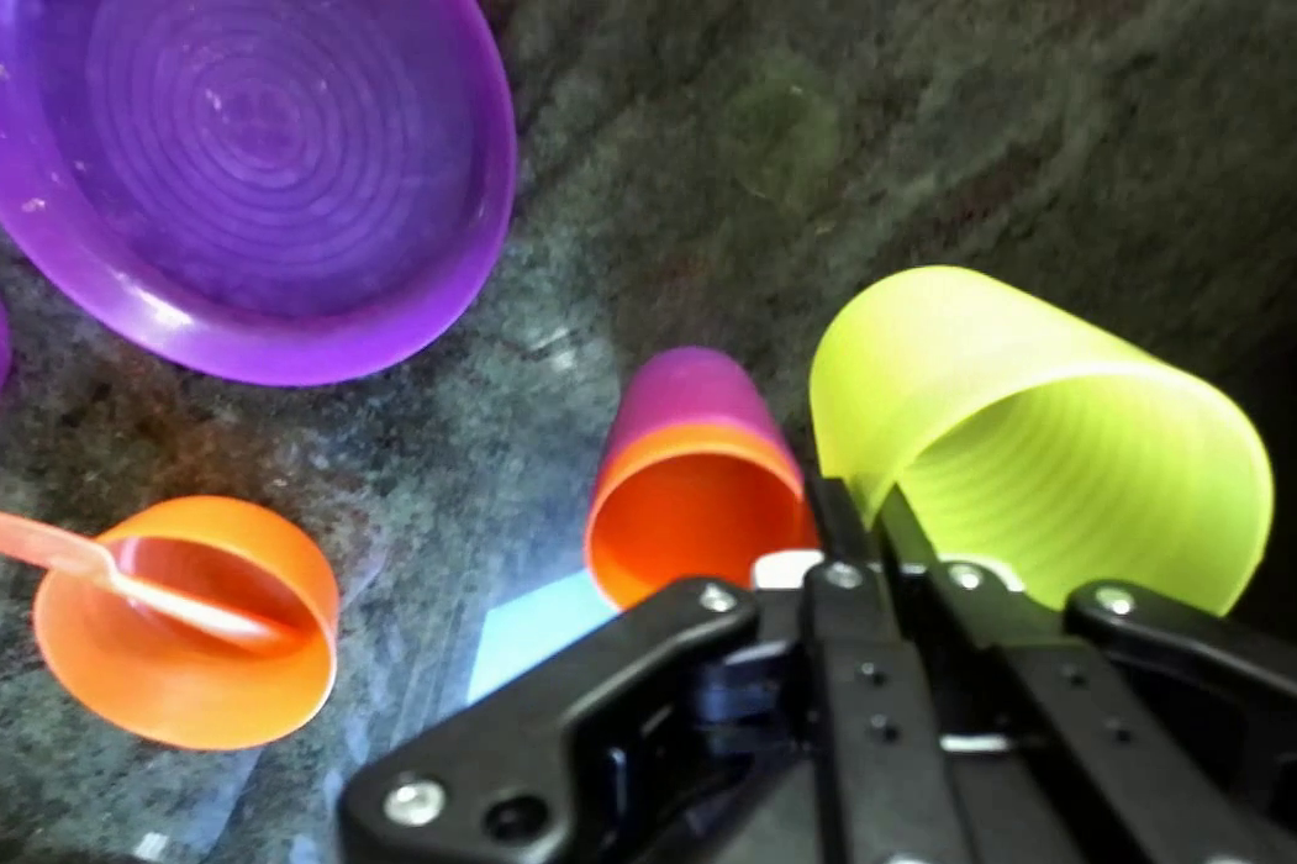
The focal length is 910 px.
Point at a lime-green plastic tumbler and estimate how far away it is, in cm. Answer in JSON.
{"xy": [1074, 461], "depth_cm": 21.3}
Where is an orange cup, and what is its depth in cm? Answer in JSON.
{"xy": [190, 693], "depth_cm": 42.2}
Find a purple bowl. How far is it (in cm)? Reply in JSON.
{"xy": [240, 156], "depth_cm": 32.5}
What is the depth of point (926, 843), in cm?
7.2
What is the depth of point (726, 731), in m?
0.123
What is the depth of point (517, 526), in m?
0.414
